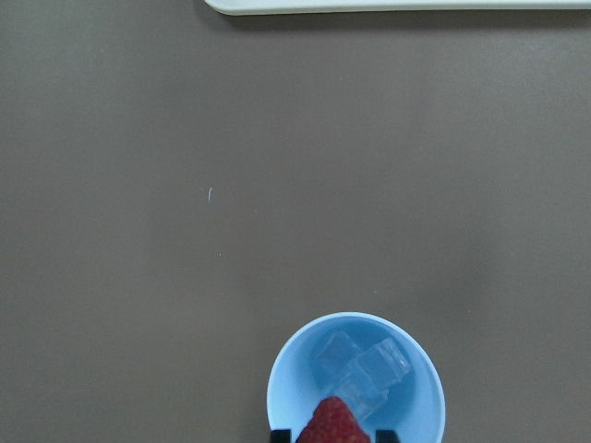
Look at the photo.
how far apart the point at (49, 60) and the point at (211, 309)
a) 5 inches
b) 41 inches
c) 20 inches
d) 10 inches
d)
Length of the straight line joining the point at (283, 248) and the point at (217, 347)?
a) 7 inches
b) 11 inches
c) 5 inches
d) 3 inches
d)
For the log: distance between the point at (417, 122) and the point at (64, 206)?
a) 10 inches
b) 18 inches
a)
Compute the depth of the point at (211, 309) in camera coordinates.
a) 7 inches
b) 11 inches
b)
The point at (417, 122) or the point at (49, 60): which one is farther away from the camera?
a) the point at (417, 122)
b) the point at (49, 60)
b)
